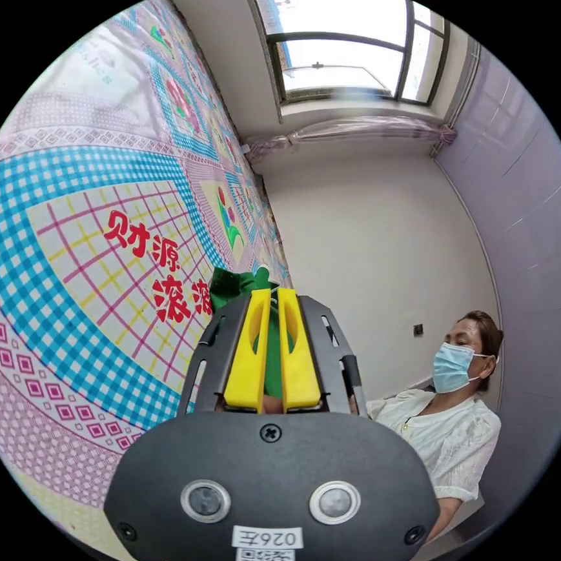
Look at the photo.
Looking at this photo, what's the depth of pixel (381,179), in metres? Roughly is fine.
About 1.87 metres.
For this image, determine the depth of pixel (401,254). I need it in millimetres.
About 1775 millimetres.
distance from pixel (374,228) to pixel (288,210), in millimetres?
About 978 millimetres.
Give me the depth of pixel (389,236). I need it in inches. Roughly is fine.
About 71 inches.
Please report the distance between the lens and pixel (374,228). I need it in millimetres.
About 1834 millimetres.
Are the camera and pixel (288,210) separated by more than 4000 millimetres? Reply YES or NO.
NO.
